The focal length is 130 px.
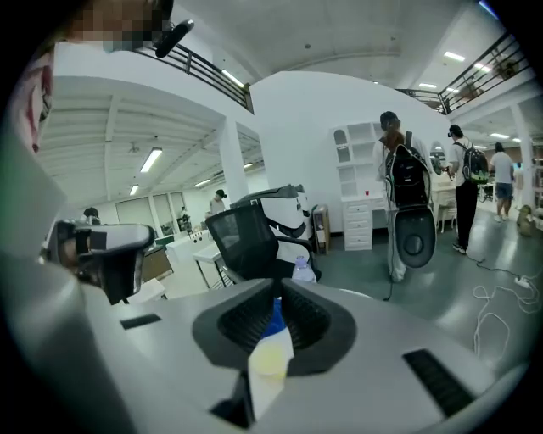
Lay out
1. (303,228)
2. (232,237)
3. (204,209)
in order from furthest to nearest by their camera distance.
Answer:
(204,209), (303,228), (232,237)

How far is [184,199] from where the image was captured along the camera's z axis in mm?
4758

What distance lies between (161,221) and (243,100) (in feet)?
17.98

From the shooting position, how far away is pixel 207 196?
532.7cm

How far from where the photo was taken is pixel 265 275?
89.3cm

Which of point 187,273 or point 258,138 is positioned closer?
point 187,273

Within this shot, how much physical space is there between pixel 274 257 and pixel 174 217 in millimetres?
5701

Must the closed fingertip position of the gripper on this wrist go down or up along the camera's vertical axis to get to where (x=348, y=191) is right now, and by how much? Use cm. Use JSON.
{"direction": "up", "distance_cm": 42.7}

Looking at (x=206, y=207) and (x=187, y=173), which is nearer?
(x=187, y=173)

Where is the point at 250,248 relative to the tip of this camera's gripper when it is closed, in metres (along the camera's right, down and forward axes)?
(-0.187, 0.193, 0.807)

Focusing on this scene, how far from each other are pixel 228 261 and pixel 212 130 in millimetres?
2610

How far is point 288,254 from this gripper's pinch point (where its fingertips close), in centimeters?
103.7

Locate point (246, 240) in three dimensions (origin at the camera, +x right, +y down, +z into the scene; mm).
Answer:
(-226, 184, 921)

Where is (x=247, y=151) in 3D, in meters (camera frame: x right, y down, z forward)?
(-0.957, -2.075, 3.800)

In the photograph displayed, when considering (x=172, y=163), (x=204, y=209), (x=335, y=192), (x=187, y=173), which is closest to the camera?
(x=335, y=192)

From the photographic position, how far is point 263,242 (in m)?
0.99

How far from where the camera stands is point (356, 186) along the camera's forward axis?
1762 mm

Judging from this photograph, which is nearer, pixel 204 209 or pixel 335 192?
pixel 335 192

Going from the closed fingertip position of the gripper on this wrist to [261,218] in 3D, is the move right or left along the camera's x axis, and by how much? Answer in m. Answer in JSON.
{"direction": "left", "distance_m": 0.122}

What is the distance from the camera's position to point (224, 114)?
1496mm

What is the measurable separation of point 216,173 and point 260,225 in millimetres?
4695

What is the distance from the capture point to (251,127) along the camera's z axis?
6.878ft

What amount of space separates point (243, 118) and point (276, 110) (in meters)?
0.69

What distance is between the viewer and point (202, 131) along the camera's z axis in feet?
6.72

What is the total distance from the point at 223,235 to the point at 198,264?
1047 mm

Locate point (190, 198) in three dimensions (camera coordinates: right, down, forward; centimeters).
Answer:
(-381.0, -74.1, 496.7)

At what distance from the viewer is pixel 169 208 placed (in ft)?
15.26
